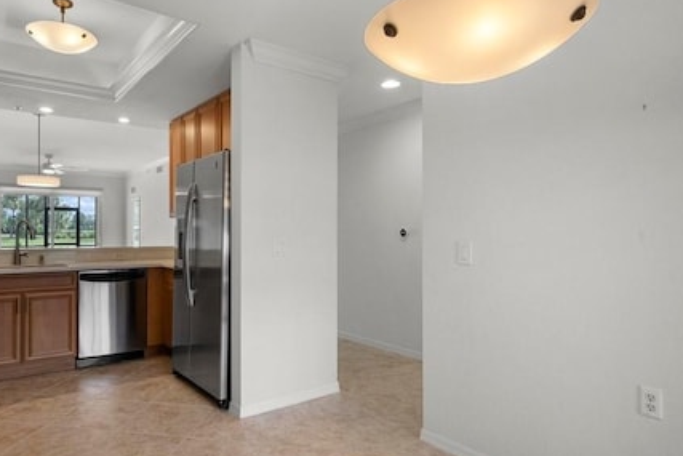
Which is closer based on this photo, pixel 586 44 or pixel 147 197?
pixel 586 44

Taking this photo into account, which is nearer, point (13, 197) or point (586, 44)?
point (586, 44)

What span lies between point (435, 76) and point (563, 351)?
146 cm

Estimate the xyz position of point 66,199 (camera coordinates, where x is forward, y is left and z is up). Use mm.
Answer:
(10055, 6536, 683)

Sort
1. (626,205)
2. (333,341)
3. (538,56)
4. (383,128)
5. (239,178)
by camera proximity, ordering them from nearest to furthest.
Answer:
1. (538,56)
2. (626,205)
3. (239,178)
4. (333,341)
5. (383,128)

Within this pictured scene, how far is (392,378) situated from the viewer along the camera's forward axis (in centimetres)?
387

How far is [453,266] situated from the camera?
2569 mm

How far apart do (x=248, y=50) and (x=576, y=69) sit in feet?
6.14

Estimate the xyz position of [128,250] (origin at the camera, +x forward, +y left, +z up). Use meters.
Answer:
(4.70, 2.33, -0.24)

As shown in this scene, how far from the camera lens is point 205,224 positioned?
3197mm

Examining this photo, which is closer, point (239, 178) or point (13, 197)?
point (239, 178)

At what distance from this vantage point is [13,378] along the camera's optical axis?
3.43m

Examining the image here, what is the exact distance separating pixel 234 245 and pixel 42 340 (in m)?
2.09

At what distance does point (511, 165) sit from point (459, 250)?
502 mm

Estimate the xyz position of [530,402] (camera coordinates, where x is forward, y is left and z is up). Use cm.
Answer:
(227, -87, -82)

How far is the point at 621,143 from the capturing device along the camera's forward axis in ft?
6.63

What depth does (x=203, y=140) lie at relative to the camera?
3869 millimetres

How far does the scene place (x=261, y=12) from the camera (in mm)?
2537

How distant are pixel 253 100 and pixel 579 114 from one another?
1844 millimetres

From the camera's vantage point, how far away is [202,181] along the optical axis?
326 cm

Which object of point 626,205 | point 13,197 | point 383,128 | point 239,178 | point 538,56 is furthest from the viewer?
point 13,197

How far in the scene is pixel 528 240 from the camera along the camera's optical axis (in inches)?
90.1

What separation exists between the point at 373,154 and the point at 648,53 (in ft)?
10.1
